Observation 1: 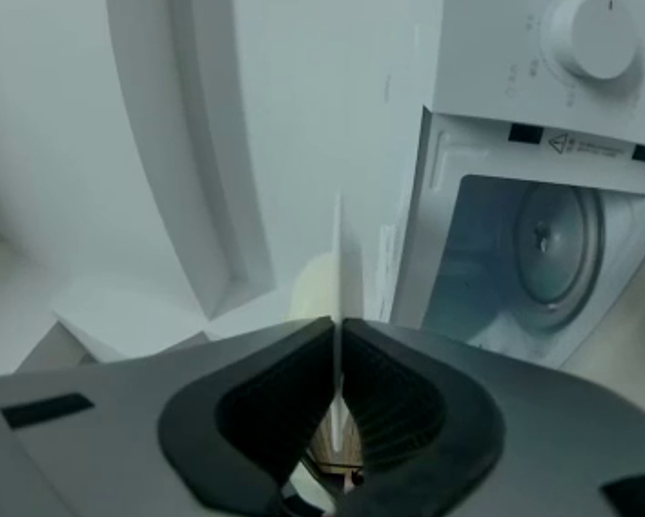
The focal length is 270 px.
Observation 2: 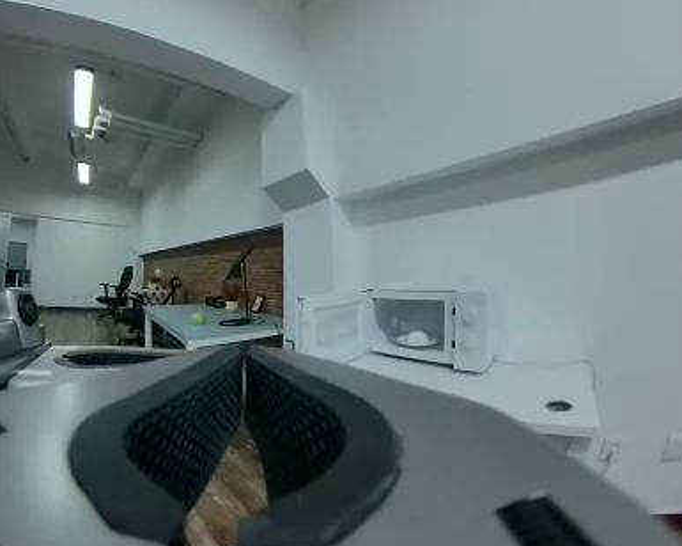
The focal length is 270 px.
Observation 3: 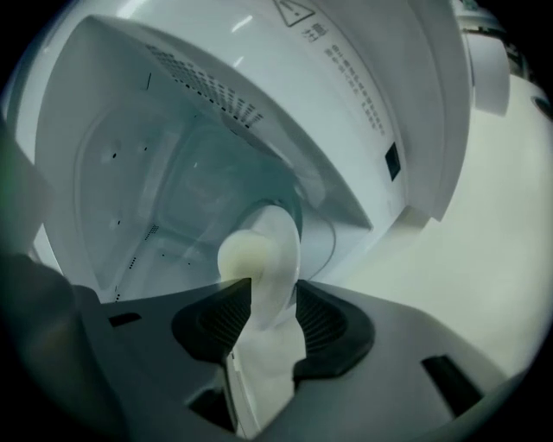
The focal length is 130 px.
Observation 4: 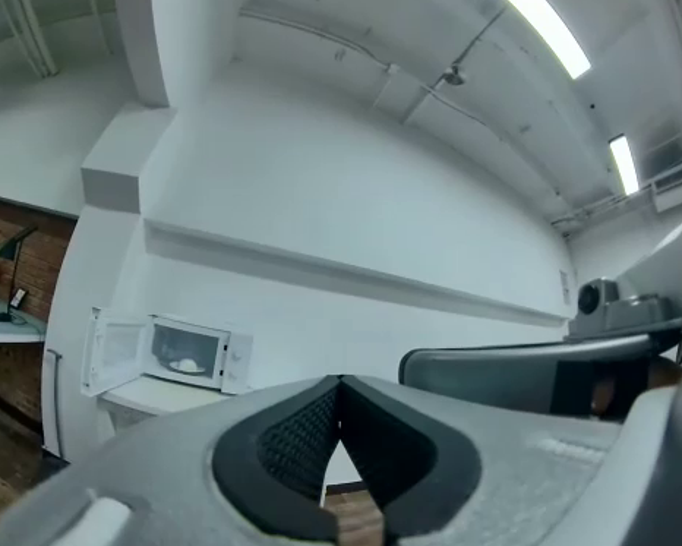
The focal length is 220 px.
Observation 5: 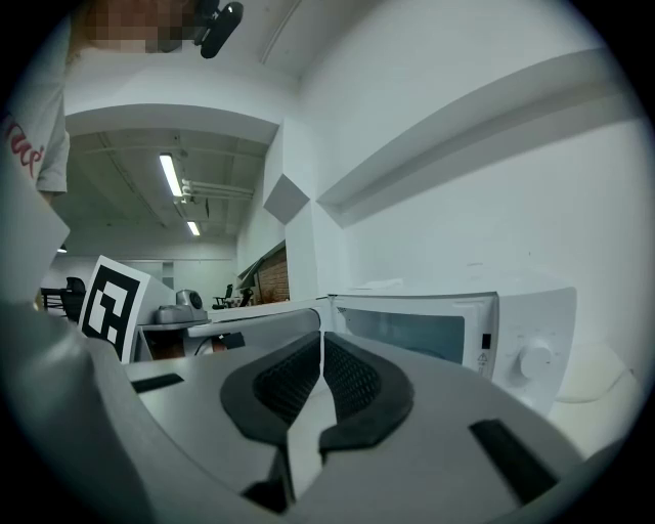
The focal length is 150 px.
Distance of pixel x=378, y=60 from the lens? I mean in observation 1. Roughly 37.6 centimetres.
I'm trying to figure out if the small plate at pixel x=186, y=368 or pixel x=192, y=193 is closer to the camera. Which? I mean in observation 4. Pretty sure it's the small plate at pixel x=186, y=368.
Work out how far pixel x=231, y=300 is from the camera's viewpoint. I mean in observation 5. Around 308.4 centimetres.
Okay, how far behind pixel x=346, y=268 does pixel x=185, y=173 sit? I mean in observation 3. Close to 13.2 centimetres.
